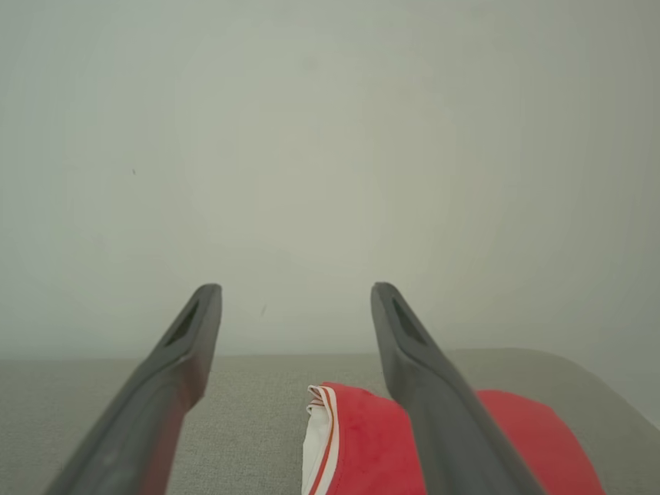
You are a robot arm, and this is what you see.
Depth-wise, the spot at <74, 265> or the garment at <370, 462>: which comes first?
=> The garment at <370, 462>
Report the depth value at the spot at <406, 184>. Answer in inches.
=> 22.1 in
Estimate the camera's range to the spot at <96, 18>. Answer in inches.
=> 18.9 in
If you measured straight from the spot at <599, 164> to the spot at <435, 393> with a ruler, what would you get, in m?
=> 0.632 m
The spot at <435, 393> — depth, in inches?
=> 2.9 in
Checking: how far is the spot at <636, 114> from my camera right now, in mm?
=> 545 mm
